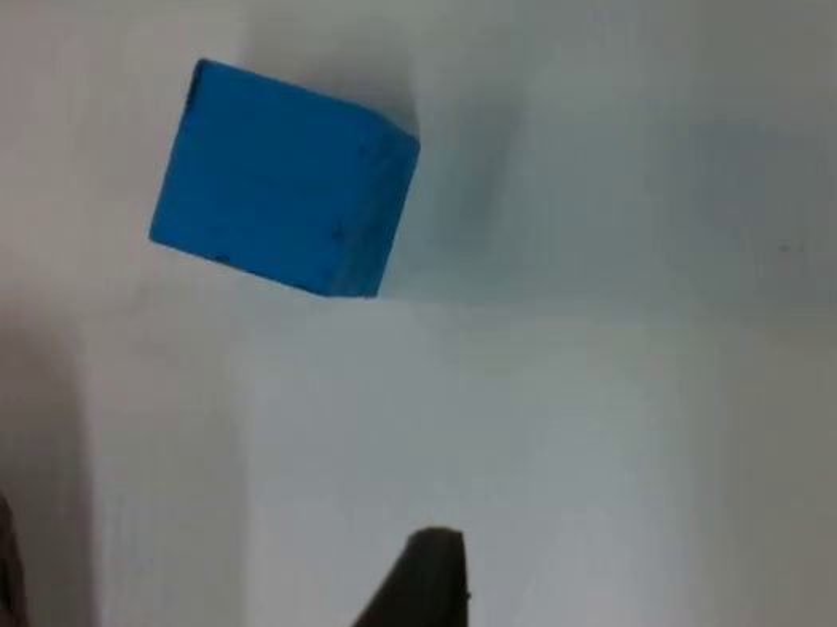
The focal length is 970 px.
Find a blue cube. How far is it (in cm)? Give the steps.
Pixel: (284, 181)
Opposite edges: (173, 149), (399, 218)
Apparent size = √((399 - 173)² + (218 - 149)²) = 236 px
Real size ≈ 6.3 cm
Depth = focal length × real size / apparent size = 970 × 6.3 / 236 = 25.9 cm
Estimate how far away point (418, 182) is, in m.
0.284
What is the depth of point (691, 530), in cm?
27.7
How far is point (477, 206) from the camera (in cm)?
28.2
